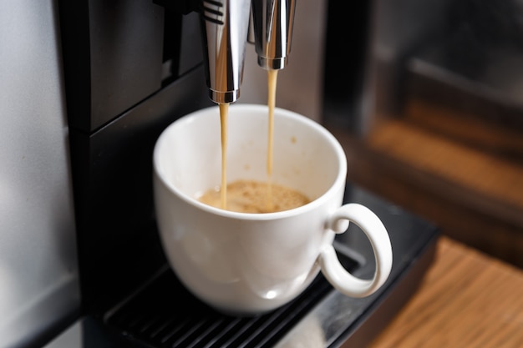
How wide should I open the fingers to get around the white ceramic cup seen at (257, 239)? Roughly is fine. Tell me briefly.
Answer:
Best guess: 9 cm.
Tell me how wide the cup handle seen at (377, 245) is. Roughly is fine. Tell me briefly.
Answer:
3 cm or so.
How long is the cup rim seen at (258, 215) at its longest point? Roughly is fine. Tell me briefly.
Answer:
Best guess, 8 cm.
